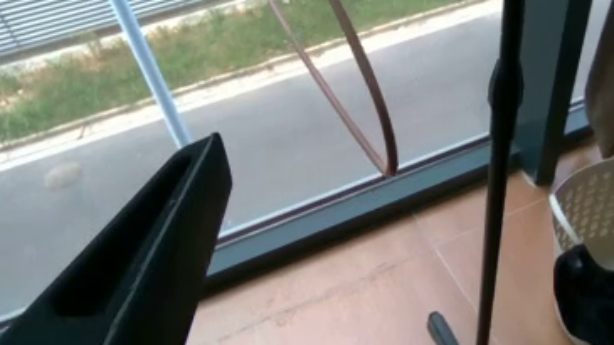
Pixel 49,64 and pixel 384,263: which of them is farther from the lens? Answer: Pixel 384,263 is the more distant one.
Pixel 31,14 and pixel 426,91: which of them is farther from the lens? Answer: Pixel 426,91 is the more distant one.
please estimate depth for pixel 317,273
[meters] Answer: It's about 1.45 metres away.
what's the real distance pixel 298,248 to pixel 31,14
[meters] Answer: They're about 0.80 metres apart.
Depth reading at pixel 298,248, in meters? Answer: I'd say 1.51 metres.
